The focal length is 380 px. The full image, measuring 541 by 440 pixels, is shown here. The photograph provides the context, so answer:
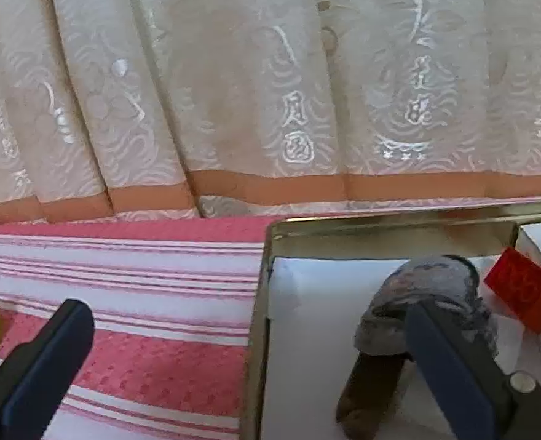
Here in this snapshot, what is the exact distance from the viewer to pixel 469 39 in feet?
0.908

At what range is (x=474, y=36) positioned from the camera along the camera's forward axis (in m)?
0.274

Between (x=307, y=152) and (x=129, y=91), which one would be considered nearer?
(x=129, y=91)

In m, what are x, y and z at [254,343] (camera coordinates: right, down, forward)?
(-0.007, 0.059, 0.172)

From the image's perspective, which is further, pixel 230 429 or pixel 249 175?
pixel 249 175

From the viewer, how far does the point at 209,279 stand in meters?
0.290

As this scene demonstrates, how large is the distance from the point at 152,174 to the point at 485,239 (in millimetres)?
307

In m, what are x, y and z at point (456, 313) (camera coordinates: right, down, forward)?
(0.079, 0.040, 0.142)

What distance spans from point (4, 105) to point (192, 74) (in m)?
0.220

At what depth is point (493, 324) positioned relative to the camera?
0.485ft

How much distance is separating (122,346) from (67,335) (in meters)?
0.159

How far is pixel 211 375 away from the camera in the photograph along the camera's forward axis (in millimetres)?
206

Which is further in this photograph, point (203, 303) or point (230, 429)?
point (203, 303)

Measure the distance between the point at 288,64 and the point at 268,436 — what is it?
10.66 inches

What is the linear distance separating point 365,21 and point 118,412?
1.139 ft

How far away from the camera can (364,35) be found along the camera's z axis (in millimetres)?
298

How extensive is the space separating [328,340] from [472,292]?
9.8cm

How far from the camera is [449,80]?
11.84 inches

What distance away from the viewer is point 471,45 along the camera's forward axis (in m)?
0.280

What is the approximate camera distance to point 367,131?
342 mm

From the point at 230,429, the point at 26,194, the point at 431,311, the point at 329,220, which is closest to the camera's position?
the point at 431,311

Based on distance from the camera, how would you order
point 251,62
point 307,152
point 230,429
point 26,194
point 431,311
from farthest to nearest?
point 26,194 > point 307,152 > point 251,62 > point 230,429 > point 431,311

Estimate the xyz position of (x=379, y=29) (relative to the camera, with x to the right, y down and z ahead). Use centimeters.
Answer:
(9.8, -16.5, 29.1)
